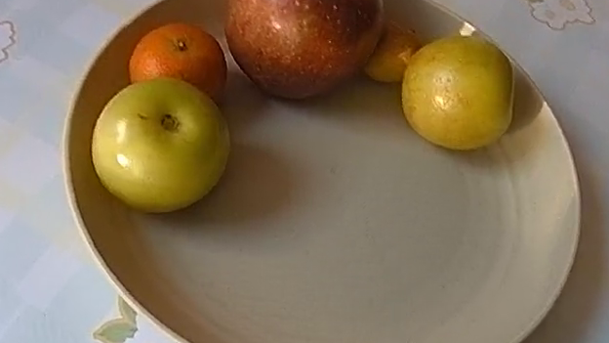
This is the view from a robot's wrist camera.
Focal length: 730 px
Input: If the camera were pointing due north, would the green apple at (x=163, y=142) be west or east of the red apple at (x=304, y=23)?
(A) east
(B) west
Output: (B)
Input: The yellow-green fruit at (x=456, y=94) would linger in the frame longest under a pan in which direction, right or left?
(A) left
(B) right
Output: (B)
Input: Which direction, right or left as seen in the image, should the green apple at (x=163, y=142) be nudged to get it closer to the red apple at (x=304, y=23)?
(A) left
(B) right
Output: (B)
